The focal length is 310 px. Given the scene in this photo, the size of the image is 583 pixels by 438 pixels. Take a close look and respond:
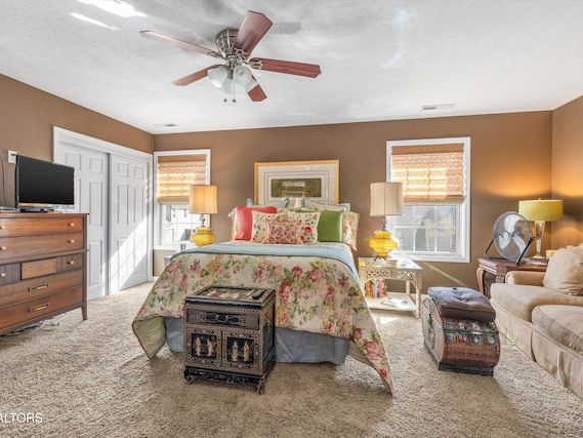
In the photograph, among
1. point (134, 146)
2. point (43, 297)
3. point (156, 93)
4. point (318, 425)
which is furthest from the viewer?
point (134, 146)

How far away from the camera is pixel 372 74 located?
2.95m

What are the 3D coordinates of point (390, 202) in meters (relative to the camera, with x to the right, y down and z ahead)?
(1.18, -0.20, 3.76)

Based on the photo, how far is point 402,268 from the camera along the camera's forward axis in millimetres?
3474

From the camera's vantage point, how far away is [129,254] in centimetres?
460

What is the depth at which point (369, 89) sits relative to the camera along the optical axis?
10.9 feet

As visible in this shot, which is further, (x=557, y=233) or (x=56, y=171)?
(x=557, y=233)

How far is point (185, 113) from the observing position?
4.04 meters

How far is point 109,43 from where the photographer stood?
7.71 feet

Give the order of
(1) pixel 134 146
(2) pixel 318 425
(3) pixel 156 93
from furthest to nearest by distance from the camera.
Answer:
(1) pixel 134 146
(3) pixel 156 93
(2) pixel 318 425

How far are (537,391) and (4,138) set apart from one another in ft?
15.7

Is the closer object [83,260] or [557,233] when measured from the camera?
[83,260]

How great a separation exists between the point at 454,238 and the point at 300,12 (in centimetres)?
356

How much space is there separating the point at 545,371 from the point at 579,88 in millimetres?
2917

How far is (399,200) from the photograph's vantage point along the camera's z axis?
3.77m

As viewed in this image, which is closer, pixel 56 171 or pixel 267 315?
pixel 267 315

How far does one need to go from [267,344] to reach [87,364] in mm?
1384

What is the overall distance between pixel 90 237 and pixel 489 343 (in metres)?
4.38

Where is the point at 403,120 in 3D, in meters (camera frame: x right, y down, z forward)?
(1.53, -1.36, 4.36)

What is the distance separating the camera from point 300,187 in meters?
4.55

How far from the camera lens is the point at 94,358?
233 centimetres

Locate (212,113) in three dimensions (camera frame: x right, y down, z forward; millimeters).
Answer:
(-1048, -1393, 4054)

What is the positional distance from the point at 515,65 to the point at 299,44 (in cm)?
194
